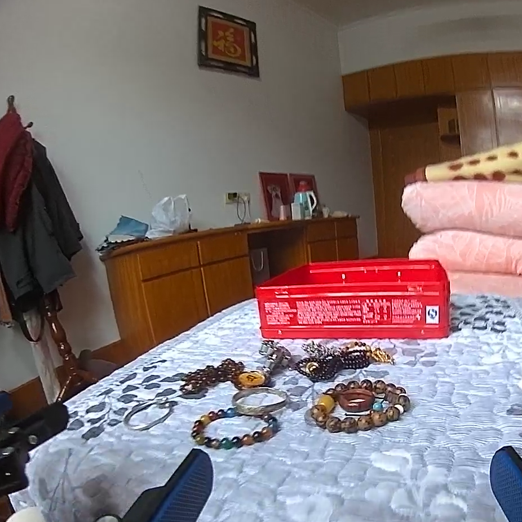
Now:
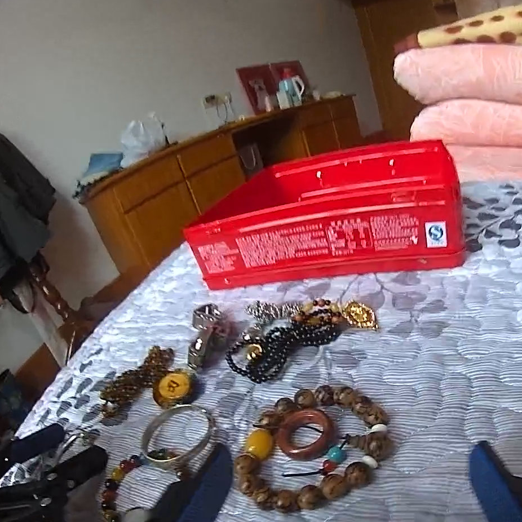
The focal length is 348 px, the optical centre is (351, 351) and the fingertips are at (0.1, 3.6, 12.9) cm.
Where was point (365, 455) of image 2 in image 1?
[397, 404]
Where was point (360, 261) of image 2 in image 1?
[380, 329]
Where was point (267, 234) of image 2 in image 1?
[320, 301]
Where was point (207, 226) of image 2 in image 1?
[276, 288]
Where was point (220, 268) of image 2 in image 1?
[278, 321]
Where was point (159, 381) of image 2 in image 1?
[238, 375]
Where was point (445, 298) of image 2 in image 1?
[436, 351]
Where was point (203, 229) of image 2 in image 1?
[273, 290]
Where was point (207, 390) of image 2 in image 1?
[277, 384]
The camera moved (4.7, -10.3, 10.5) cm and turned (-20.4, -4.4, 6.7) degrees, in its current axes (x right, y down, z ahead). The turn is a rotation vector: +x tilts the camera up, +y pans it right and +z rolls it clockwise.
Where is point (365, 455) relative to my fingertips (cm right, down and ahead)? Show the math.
Match in image 1: (397, 404)
Lens distortion: small
With the camera's turn undone = (397, 404) rotated by (20.4, 4.4, -6.7) degrees = (424, 271)
Disparity in y = 271 − 455 = -184 px
Pixels from centre = 271 − 351 = -80 px
Depth = (focal length × move down − pixels from centre × move ahead) ÷ disparity = (348 × (-10.3) − (-80) × 10.5) ÷ (-184) = (-3584.4 − (-840)) ÷ (-184) = -2744.4 ÷ (-184) = 14.9 cm
Right of the camera = (x − centre x) × depth ÷ focal length = (365 − 351) × 14.9 ÷ 348 = 0.6 cm
Down from the camera = (y − centre y) × depth ÷ focal length = (455 − 351) × 14.9 ÷ 348 = 4.5 cm
From the fingertips = (right, down, depth) − fingertips = (0.6, 4.5, 14.9) − (0.1, 3.6, 12.9) = (0.5, 0.9, 2.0) cm
Between the fingers? no
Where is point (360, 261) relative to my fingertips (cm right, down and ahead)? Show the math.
Match in image 1: (380, 329)
Lens distortion: small
With the camera's turn undone = (380, 329) rotated by (20.4, 4.4, -6.7) degrees = (401, 190)
Disparity in y = 190 − 261 = -71 px
Pixels from centre = 190 − 351 = -161 px
Depth = (focal length × move down − pixels from centre × move ahead) ÷ disparity = (348 × (-10.3) − (-161) × 10.5) ÷ (-71) = (-3584.4 − (-1690.5)) ÷ (-71) = -1893.9 ÷ (-71) = 26.7 cm
Right of the camera = (x − centre x) × depth ÷ focal length = (360 − 351) × 26.7 ÷ 348 = 0.7 cm
Down from the camera = (y − centre y) × depth ÷ focal length = (261 − 351) × 26.7 ÷ 348 = -6.9 cm
From the fingertips = (right, down, depth) − fingertips = (0.7, -6.9, 26.7) − (0.1, 3.6, 12.9) = (0.6, -10.5, 13.8) cm
Between the fingers? no
